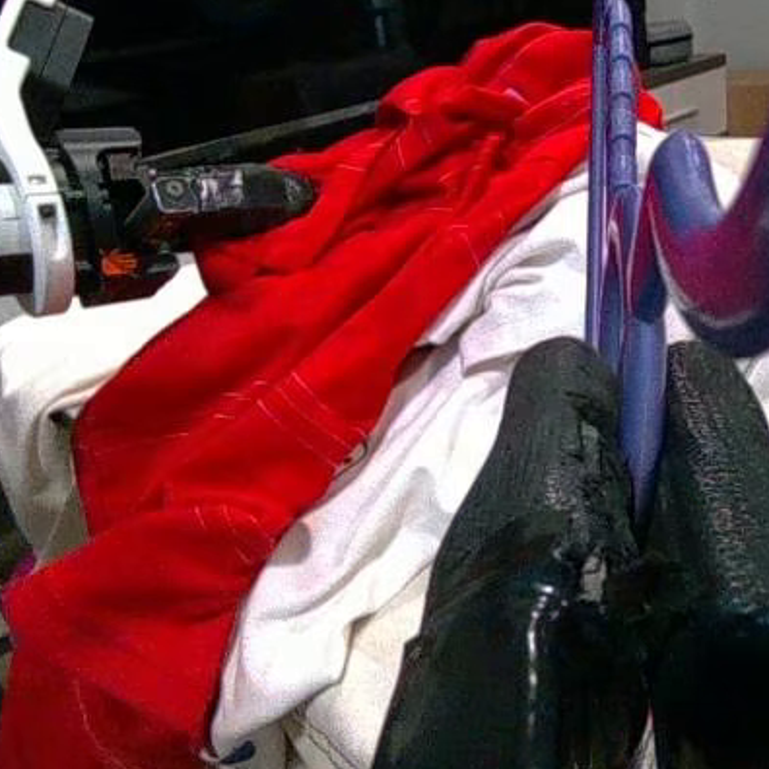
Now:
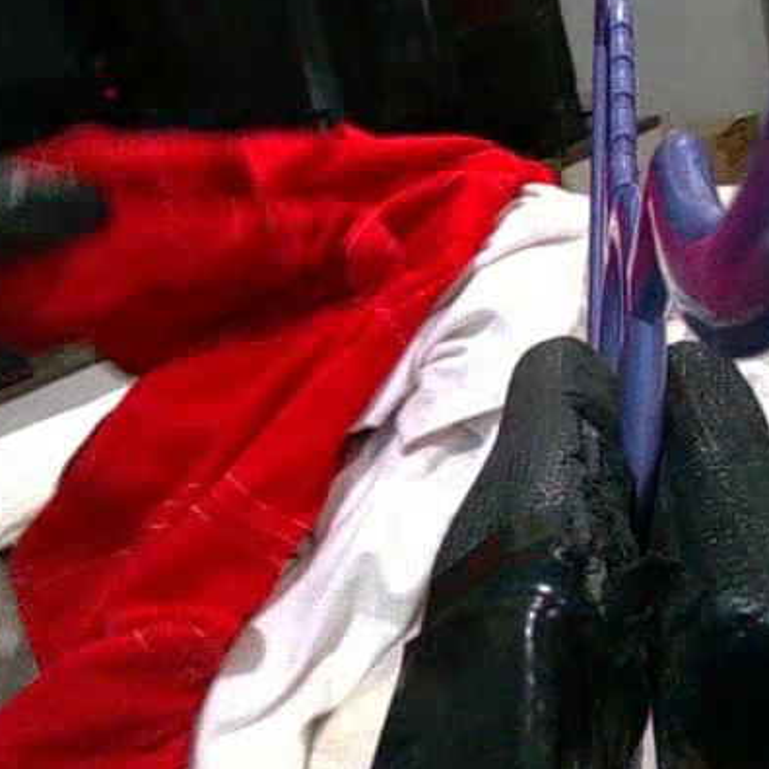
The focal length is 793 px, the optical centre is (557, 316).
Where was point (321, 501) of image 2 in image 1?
[379, 411]
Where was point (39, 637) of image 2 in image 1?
[95, 501]
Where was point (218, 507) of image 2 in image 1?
[282, 405]
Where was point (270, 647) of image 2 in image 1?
[318, 545]
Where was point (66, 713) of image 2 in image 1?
[125, 581]
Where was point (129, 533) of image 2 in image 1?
[187, 416]
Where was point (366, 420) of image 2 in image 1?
[430, 336]
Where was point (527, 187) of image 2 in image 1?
hidden
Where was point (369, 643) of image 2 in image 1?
[413, 556]
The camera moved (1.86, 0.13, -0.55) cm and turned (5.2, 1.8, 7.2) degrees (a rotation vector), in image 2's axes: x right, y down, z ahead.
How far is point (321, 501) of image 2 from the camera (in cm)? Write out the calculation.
In image 1: (379, 411)
Lens distortion: small
Corrected for the turn = (379, 411) rotated by (-5.2, -1.8, -7.2) degrees = (368, 510)
Parallax in x = 368 - 321 = 47 px
Pixels from centre = 368 - 557 = -189 px
Depth = (focal length × move right - pixels from centre × move ahead) / parallax = (793 × 1.86 - (-189) × (-0.55)) / 47 = (1474.98 - 103.95) / 47 = 1371.03 / 47 = 29.2 cm
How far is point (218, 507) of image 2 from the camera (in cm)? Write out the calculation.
In image 1: (282, 405)
Lens distortion: small
Corrected for the turn = (282, 405) rotated by (-5.2, -1.8, -7.2) degrees = (267, 517)
Parallax in x = 267 - 218 = 49 px
Pixels from centre = 267 - 557 = -290 px
Depth = (focal length × move right - pixels from centre × move ahead) / parallax = (793 × 1.86 - (-290) × (-0.55)) / 49 = (1474.98 - 159.5) / 49 = 1315.48 / 49 = 26.8 cm
